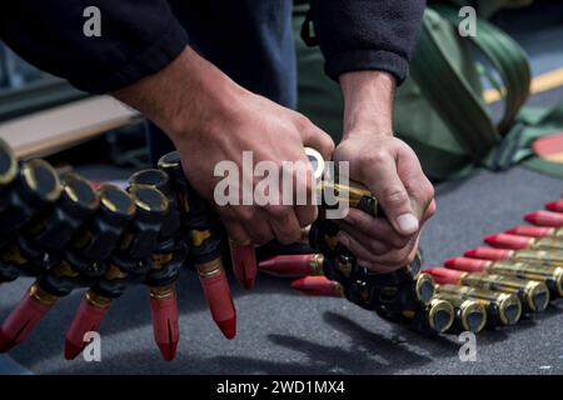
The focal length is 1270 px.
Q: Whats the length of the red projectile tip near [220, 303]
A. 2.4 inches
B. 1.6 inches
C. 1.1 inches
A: A.
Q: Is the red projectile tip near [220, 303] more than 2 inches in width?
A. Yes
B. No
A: B.
